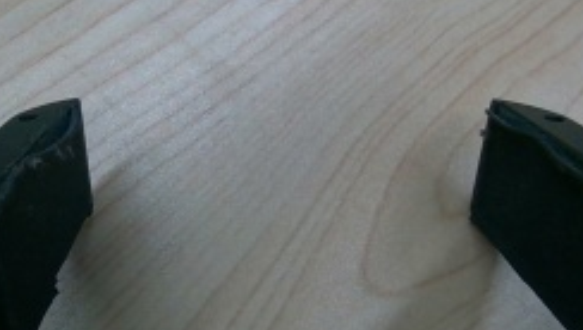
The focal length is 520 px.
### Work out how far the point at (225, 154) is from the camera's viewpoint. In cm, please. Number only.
10.4

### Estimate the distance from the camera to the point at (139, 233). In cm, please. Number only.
9.7

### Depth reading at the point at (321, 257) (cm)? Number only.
9.8

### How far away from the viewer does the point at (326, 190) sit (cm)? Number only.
10.3

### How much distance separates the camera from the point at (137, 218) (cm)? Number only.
9.8

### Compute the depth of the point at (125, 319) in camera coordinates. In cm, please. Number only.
9.2

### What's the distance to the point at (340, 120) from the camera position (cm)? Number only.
10.9

